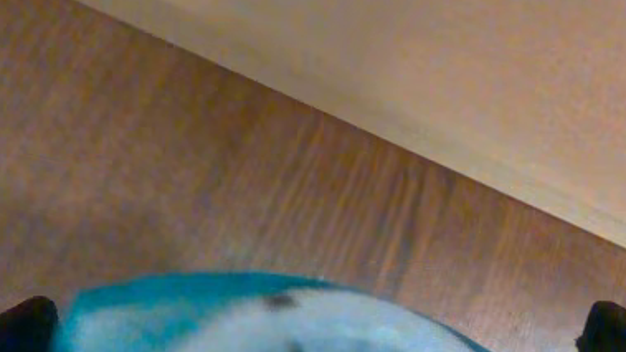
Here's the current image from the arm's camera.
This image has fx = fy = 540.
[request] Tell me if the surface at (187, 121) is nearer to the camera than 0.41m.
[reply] Yes
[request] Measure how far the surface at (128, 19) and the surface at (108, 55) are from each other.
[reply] Around 0.019m.
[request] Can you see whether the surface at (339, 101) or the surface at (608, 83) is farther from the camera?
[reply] Farther: the surface at (339, 101)
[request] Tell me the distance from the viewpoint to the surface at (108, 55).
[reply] I'd say 0.231m.
